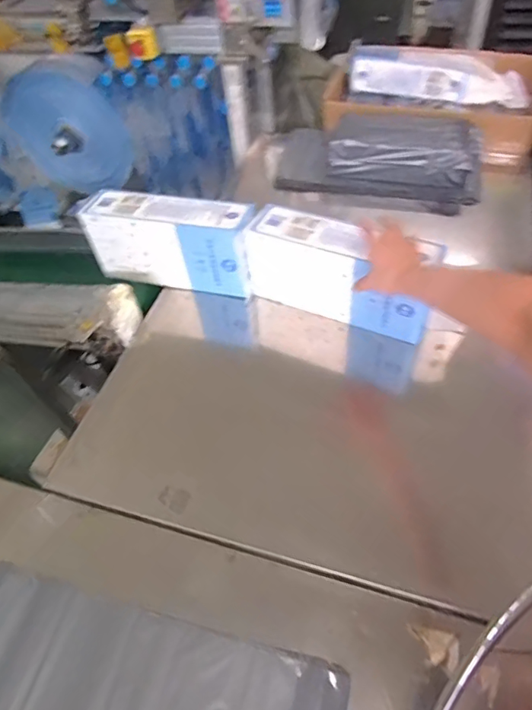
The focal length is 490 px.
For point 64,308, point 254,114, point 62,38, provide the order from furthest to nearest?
point 254,114 > point 62,38 > point 64,308

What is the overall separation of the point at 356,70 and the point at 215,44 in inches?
15.32

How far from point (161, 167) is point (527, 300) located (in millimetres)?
1536

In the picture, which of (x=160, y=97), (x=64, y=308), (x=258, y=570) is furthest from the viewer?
(x=160, y=97)

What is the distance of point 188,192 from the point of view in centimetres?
177.1

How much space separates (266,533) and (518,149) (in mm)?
1117

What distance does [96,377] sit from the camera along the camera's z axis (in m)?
1.334

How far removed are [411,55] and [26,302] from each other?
1189 mm

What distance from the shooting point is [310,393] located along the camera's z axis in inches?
36.26

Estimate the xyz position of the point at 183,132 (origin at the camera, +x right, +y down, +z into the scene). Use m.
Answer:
(-0.267, -0.725, 1.607)

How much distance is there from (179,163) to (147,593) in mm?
1438

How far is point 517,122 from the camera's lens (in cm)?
121.4

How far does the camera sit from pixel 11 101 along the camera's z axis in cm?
154.1

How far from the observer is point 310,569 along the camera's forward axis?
0.651 meters

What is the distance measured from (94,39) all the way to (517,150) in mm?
1175

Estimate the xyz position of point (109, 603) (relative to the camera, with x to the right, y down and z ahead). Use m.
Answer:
(-0.202, 0.321, 0.638)

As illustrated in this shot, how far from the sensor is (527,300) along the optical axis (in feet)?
1.431

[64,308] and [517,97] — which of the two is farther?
[517,97]

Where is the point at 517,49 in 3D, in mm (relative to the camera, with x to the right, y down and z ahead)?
(858, -1042, 1672)

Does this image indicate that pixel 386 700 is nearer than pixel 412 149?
Yes

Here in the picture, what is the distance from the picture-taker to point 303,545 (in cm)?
67.1

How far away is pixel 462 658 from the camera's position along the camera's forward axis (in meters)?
0.586

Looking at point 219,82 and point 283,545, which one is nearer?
point 283,545
